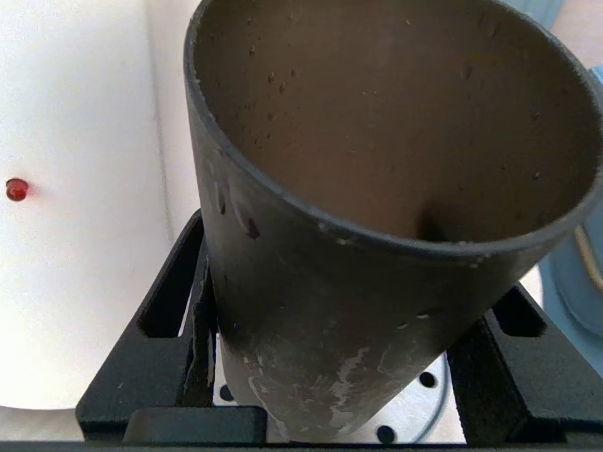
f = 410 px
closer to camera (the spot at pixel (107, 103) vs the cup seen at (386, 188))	the spot at pixel (107, 103)
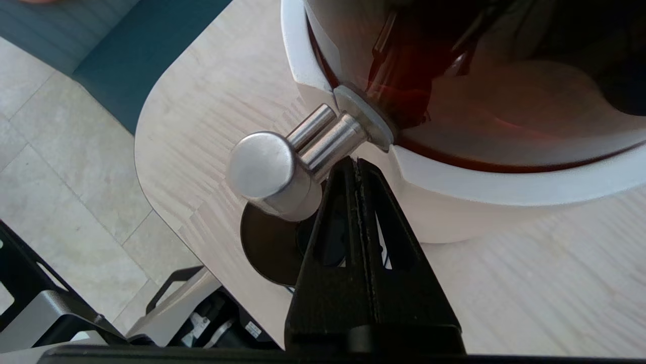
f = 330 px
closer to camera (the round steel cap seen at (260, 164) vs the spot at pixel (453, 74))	the spot at pixel (453, 74)
